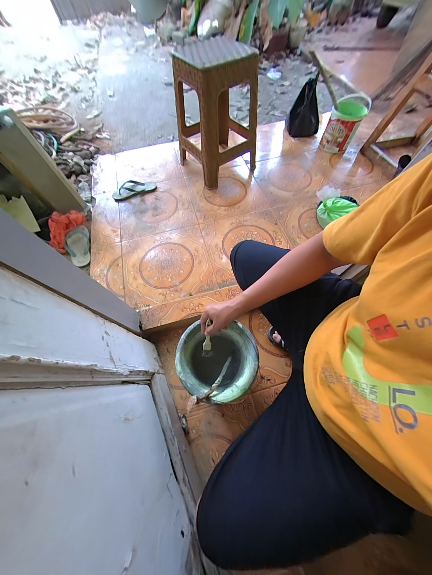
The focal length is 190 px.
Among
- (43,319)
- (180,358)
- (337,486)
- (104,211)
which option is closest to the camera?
(43,319)

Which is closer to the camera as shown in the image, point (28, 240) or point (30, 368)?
point (30, 368)

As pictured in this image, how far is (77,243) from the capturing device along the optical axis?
936 mm

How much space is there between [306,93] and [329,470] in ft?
5.44

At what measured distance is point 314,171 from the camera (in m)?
1.13

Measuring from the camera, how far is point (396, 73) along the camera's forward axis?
1265 millimetres

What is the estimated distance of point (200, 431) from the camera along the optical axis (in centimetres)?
63.1

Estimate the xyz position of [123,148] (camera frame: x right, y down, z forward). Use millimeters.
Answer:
(-648, -975, 1337)

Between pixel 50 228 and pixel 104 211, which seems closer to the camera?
pixel 50 228

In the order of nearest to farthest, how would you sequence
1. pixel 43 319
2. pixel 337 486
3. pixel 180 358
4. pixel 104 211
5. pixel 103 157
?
1. pixel 43 319
2. pixel 337 486
3. pixel 180 358
4. pixel 104 211
5. pixel 103 157

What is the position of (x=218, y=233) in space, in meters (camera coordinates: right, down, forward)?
(0.015, -0.270, 0.945)

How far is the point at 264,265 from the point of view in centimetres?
56.8

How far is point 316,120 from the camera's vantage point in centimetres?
125.5

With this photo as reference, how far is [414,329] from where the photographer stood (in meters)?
0.19

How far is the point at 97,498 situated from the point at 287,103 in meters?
2.44

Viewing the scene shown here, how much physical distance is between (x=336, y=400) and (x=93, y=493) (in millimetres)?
345

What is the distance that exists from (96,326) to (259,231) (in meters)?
0.81

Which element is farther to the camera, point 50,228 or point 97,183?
point 97,183

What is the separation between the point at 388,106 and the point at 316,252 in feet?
6.27

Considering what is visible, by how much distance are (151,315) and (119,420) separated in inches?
17.53

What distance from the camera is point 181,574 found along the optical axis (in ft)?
1.04

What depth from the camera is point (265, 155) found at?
120.8 cm

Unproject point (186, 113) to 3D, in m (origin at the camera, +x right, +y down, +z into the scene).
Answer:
(-0.226, -1.354, 1.478)
